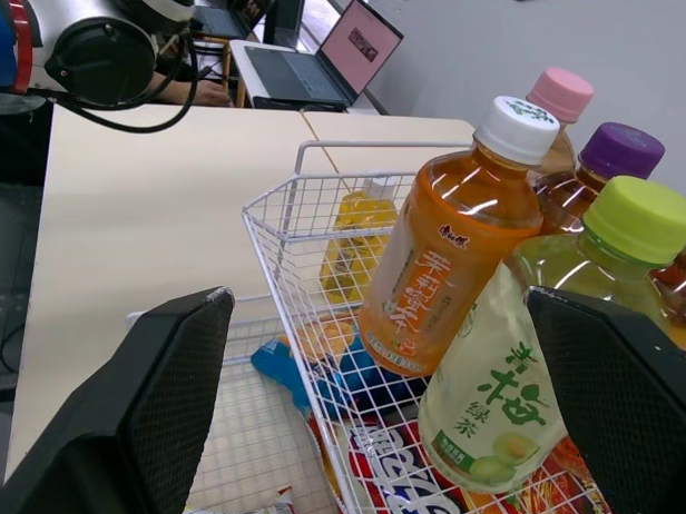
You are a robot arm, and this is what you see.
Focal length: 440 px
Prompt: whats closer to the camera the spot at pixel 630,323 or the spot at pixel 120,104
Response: spot at pixel 630,323

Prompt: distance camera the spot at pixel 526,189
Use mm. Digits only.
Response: 205

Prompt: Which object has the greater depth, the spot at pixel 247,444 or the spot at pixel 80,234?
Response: spot at pixel 80,234

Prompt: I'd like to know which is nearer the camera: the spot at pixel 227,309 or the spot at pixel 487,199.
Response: spot at pixel 227,309

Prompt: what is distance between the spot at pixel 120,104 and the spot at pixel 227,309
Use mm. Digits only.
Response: 293

